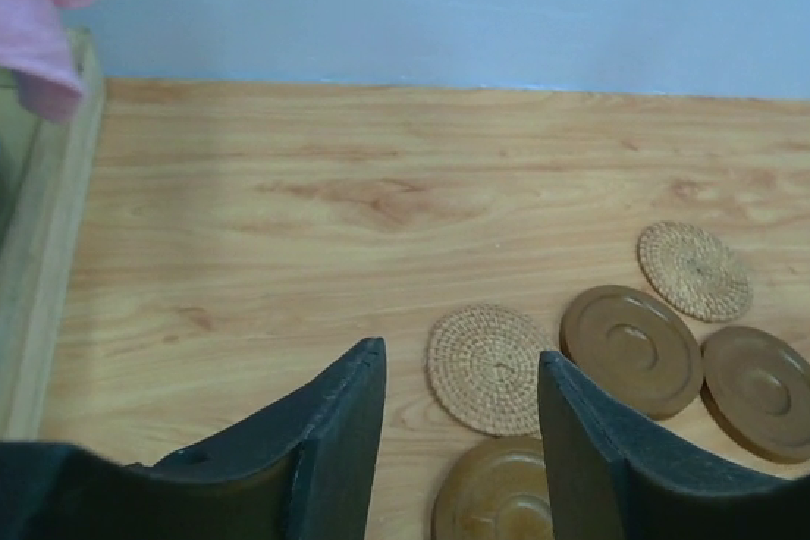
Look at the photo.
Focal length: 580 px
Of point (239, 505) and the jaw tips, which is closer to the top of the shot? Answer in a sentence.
The jaw tips are nearer the top of the shot than point (239, 505).
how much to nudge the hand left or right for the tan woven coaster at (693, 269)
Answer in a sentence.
That's 19.4 cm to the right.
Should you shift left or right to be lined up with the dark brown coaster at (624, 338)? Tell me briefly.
Right, that's it.
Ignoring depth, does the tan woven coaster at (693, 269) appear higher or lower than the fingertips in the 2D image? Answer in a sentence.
In the 2D image, the tan woven coaster at (693, 269) appears higher than the fingertips.
